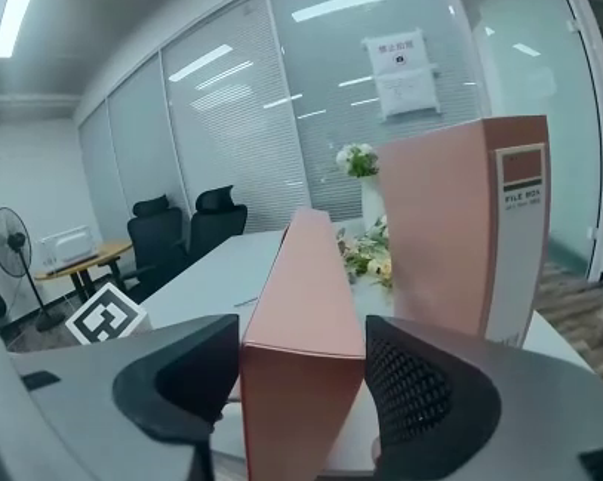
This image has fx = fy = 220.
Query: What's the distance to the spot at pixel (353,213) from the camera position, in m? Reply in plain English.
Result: I'd estimate 1.38 m.
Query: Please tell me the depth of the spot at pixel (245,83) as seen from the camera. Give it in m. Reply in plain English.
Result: Depth: 1.27 m.
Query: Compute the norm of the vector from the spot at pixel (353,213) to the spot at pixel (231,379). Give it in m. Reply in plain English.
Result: Estimated: 1.36 m.
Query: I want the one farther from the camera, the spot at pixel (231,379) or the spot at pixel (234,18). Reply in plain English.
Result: Farther: the spot at pixel (234,18)
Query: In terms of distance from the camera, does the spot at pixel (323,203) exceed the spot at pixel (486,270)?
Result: Yes
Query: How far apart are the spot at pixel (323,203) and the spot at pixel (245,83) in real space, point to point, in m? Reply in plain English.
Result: Looks like 0.99 m.
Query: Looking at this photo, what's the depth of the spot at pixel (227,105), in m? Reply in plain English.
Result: 1.38 m from the camera.
